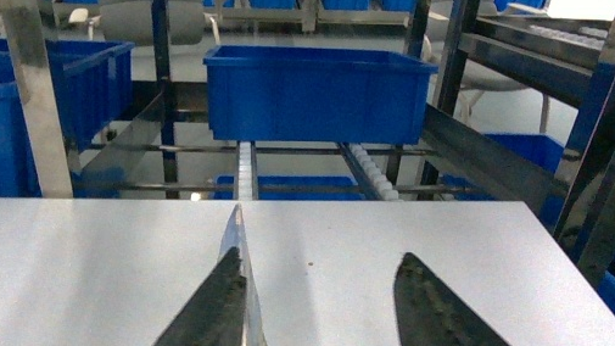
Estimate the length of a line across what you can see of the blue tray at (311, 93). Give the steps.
Real size ~ 43.0 cm
Edge pixels: (209, 92), (426, 96)
Size in the image = sqrt((426 - 209)**2 + (96 - 92)**2) = 217 px
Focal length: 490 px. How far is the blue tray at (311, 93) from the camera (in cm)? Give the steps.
Distance from the camera = focal length * real size / size in the image = 490 * 43.0 / 217 = 97.1 cm
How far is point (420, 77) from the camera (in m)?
0.96
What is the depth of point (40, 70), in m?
0.50
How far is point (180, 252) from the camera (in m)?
0.50
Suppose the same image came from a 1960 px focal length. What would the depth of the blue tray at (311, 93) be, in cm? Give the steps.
Distance from the camera = focal length * real size / size in the image = 1960 * 43.0 / 217 = 388.4 cm
